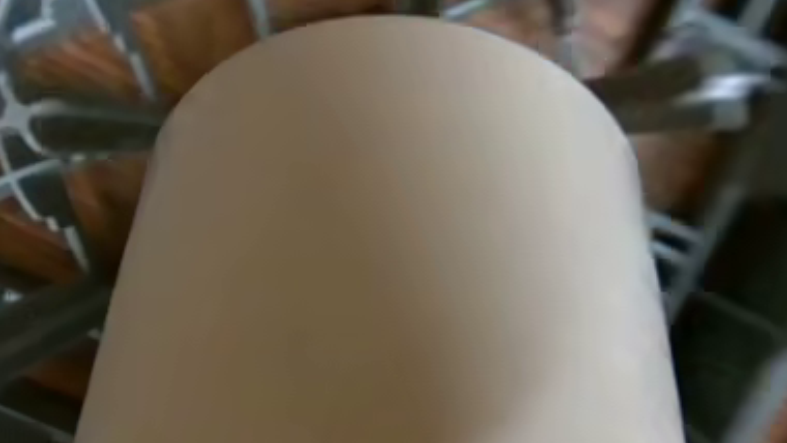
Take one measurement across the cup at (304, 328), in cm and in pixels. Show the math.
Actual span ≈ 6.4 cm
Edge pixels: (104, 328), (665, 328)
Span in pixels = 665 - 104 = 561 px
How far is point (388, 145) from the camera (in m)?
0.069
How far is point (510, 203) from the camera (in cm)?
6.9
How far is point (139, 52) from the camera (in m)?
0.191
